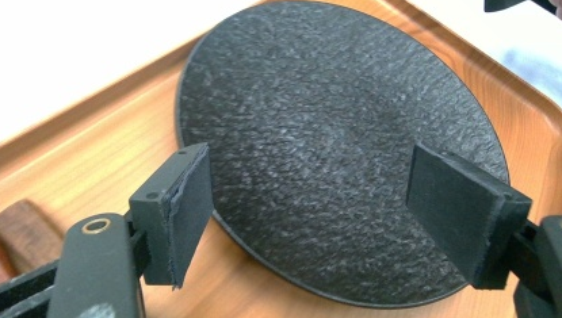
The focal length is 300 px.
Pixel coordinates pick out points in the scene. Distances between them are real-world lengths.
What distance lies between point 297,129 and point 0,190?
14.9 cm

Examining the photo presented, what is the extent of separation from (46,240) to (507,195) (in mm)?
162

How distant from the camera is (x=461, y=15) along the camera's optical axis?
0.319m

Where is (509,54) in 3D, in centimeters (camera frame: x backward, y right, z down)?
(-30.5, 23.9, -10.9)

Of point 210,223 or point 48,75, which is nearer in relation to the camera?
point 210,223

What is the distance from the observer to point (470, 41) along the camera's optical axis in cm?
29.9

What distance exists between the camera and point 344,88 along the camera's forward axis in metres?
0.204

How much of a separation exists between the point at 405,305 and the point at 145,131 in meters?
0.158

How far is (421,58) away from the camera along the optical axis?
0.736ft

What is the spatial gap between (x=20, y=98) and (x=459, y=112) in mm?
276

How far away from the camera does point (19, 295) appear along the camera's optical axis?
0.057 m

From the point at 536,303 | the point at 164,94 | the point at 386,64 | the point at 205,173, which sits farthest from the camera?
the point at 386,64

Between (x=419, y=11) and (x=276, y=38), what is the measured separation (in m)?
0.168

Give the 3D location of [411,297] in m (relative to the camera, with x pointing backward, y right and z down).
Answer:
(-0.134, 0.060, 0.063)

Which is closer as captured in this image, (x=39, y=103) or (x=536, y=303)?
(x=536, y=303)

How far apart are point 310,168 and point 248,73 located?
7.1 centimetres

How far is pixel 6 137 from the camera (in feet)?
0.492

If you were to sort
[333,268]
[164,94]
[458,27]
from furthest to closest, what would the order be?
[458,27]
[164,94]
[333,268]

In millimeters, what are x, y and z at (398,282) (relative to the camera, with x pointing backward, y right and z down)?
(-138, 56, 58)

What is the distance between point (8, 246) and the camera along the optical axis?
0.388 ft

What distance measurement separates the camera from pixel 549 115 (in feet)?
0.849

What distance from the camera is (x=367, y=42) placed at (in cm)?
22.3

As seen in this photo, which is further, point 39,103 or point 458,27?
point 458,27
